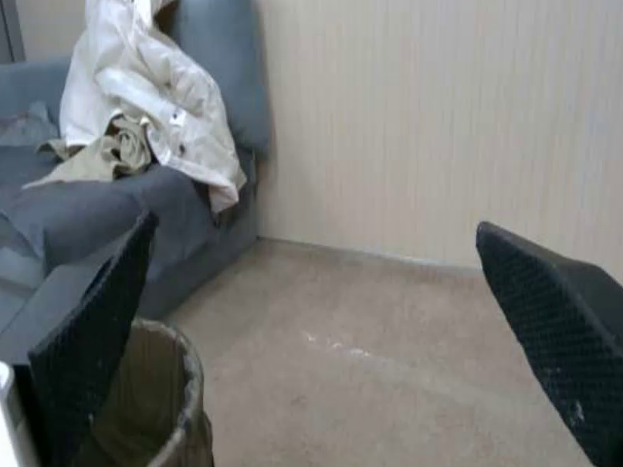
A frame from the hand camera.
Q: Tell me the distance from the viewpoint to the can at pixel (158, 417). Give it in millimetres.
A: 441
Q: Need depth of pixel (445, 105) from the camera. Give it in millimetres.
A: 1004
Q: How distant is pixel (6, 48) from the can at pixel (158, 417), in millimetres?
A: 1900
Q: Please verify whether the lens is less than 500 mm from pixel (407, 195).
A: No
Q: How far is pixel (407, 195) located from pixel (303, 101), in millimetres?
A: 378
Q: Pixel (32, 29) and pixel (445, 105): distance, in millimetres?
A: 1817
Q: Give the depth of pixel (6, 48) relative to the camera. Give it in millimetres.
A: 1653
